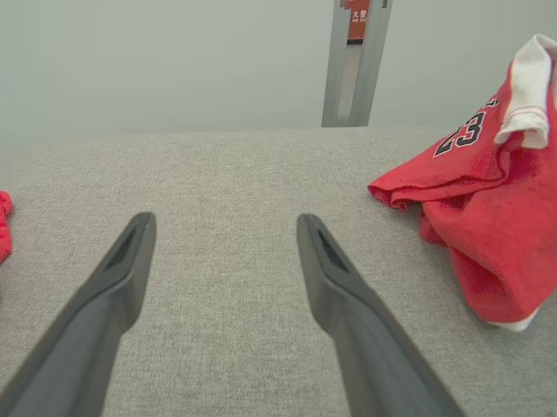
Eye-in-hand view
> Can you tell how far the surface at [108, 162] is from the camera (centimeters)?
about 35.1 centimeters
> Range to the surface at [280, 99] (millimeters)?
about 714 millimeters
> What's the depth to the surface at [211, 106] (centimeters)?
about 69.7 centimeters
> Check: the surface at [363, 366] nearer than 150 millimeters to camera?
yes
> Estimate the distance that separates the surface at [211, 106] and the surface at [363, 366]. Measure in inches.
about 27.0 inches
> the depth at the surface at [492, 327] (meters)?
about 0.213 meters
